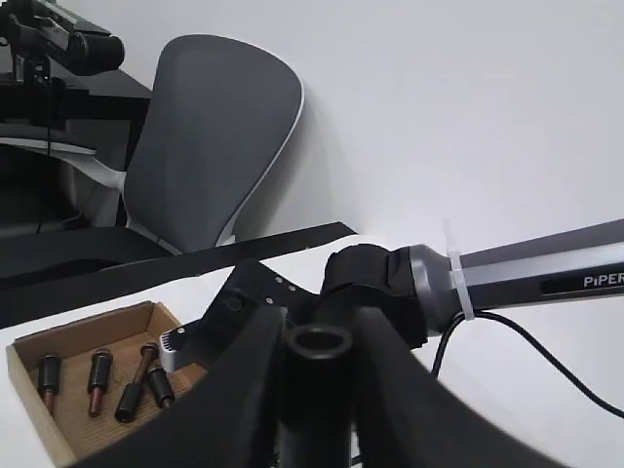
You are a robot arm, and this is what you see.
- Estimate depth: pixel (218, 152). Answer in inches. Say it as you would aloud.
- Forty-two inches.
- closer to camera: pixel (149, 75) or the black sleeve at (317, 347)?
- The black sleeve at (317, 347).
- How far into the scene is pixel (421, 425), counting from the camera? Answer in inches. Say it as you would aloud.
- Three inches.
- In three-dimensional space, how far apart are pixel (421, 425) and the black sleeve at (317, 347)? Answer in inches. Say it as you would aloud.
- Two inches.
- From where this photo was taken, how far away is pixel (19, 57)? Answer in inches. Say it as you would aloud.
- Forty-six inches.
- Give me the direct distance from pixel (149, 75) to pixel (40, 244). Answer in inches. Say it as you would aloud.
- Twenty-three inches.
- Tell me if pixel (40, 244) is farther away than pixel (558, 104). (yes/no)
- Yes.
